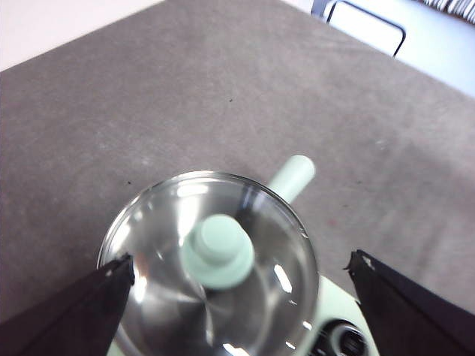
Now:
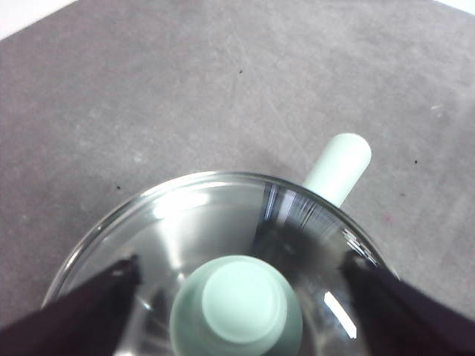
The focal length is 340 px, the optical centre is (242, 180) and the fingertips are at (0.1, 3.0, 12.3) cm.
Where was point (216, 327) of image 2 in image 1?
[208, 242]
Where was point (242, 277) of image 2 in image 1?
[223, 222]
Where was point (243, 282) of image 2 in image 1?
[223, 224]
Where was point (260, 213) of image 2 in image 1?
[239, 203]
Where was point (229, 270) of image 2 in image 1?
[216, 218]
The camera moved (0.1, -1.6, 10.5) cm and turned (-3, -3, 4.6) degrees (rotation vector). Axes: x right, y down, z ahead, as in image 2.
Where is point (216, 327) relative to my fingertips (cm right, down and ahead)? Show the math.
Match in image 1: (208, 242)
Lens distortion: small
Without the rotation = (208, 242) rotated by (3, 3, -4.6) degrees = (230, 225)
Parallax in y = 225 - 327 = -102 px
Pixels from centre = 225 - 180 = 45 px
Depth = (focal length × move down - pixels from centre × move ahead) / parallax = (340 × (-1.6) - 45 × 10.5) / (-102) = (-544 - 472.5) / (-102) = -1016.5 / (-102) = 10.0 cm
Right of the camera = (x - centre x) × depth / focal length = (216 - 242) × 10.0 / 340 = -0.8 cm
Down from the camera = (y - centre y) × depth / focal length = (327 - 180) × 10.0 / 340 = 4.3 cm
Offset = (right, down, depth) - fingertips = (-0.8, 4.3, 10.0) - (0.1, 3.0, 12.3) = (-0.9, 1.3, -2.3) cm
Would closing now pinch that exact spot? maybe
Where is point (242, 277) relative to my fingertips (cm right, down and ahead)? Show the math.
Match in image 1: (223, 222)
Lens distortion: small
Without the rotation = (223, 222) rotated by (3, 3, -4.6) degrees = (244, 205)
Parallax in y = 205 - 277 = -72 px
Pixels from centre = 205 - 180 = 25 px
Depth = (focal length × move down - pixels from centre × move ahead) / parallax = (340 × (-1.6) - 25 × 10.5) / (-72) = (-544 - 262.5) / (-72) = -806.5 / (-72) = 11.2 cm
Right of the camera = (x - centre x) × depth / focal length = (242 - 242) × 11.2 / 340 = 0.0 cm
Down from the camera = (y - centre y) × depth / focal length = (277 - 180) × 11.2 / 340 = 3.2 cm
Offset = (right, down, depth) - fingertips = (0.0, 3.2, 11.2) - (0.1, 3.0, 12.3) = (-0.1, 0.2, -1.1) cm
Would closing now pinch that exact spot? yes
